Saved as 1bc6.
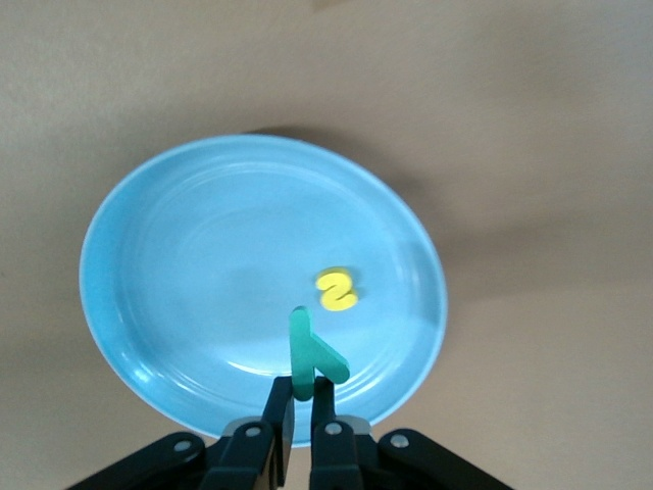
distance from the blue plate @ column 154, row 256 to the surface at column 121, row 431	15.8 cm.
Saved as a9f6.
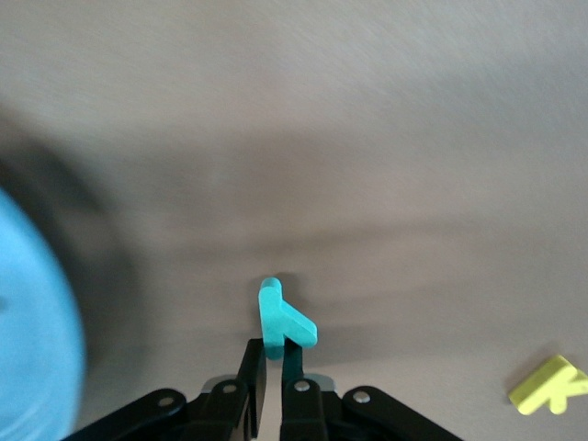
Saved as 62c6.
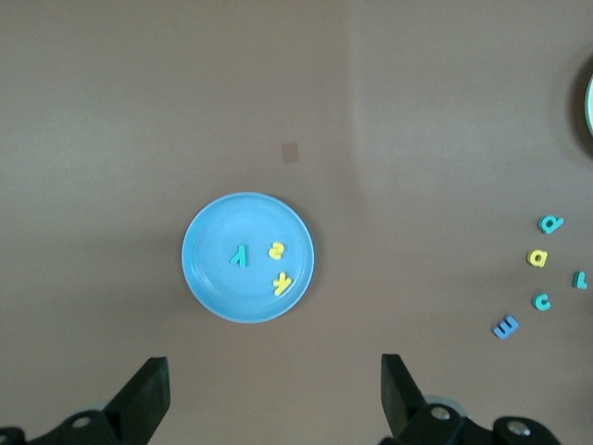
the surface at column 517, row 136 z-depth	53.7 cm.
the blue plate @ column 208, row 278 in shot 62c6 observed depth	55.6 cm.
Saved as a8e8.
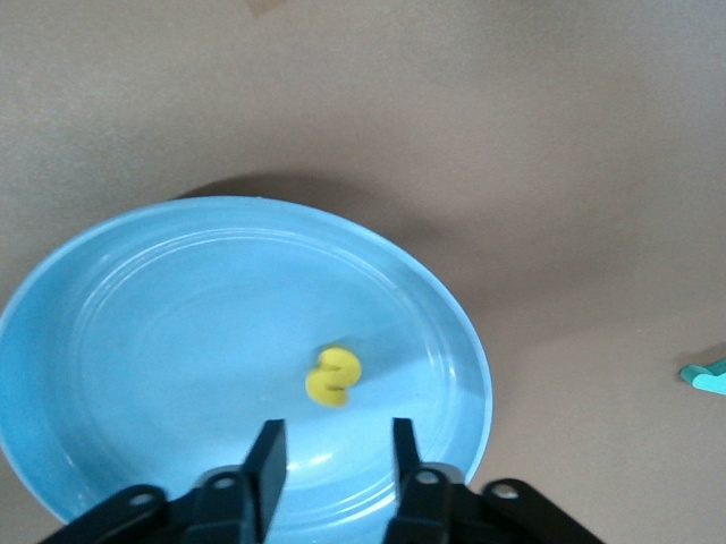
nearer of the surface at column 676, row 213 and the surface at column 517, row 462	The surface at column 676, row 213.
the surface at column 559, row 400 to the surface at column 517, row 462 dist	4.3 cm.
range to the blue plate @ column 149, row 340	18.1 cm.
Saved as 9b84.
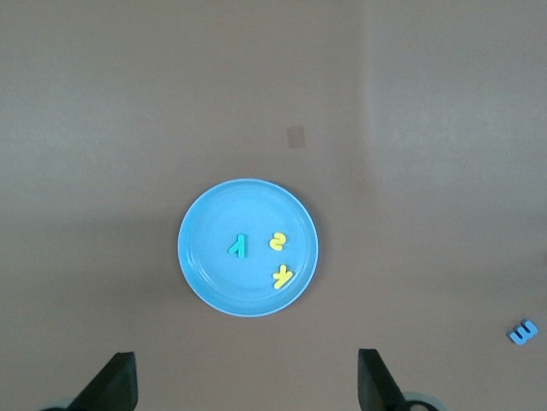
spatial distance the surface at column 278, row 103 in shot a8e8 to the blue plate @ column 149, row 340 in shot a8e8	10.9 cm.
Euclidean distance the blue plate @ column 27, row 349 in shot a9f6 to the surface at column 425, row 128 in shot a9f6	18.7 cm.
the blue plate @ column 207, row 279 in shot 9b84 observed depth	54.6 cm.
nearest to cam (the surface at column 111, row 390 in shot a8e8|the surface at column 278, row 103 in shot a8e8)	The surface at column 278, row 103 in shot a8e8.
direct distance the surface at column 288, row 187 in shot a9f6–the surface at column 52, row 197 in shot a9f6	9.1 cm.
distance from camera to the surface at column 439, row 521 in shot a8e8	9.1 cm.
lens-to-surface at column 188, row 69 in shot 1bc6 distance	18.7 cm.
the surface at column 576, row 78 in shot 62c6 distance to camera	52.6 cm.
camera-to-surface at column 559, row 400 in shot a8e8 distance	21.3 cm.
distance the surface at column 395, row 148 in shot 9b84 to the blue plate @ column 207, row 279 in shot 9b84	32.9 cm.
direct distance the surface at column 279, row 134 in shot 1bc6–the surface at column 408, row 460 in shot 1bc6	15.5 cm.
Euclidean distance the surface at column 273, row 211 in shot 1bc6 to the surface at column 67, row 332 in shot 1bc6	16.5 cm.
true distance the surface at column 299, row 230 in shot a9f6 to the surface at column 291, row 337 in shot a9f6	4.4 cm.
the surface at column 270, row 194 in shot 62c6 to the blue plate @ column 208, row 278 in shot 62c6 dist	16.1 cm.
